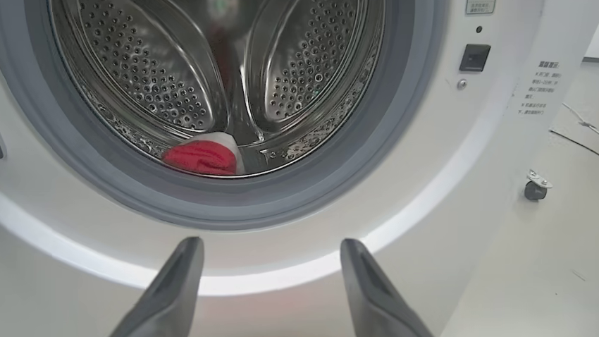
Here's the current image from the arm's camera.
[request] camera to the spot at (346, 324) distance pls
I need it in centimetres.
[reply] 39.9 cm
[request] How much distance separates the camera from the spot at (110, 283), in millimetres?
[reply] 297 mm
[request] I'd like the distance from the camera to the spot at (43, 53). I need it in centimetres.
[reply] 23.4 cm
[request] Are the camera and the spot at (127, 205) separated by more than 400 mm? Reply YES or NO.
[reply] NO
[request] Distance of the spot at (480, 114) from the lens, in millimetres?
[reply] 310 mm
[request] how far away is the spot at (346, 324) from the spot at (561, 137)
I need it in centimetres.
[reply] 144.1 cm
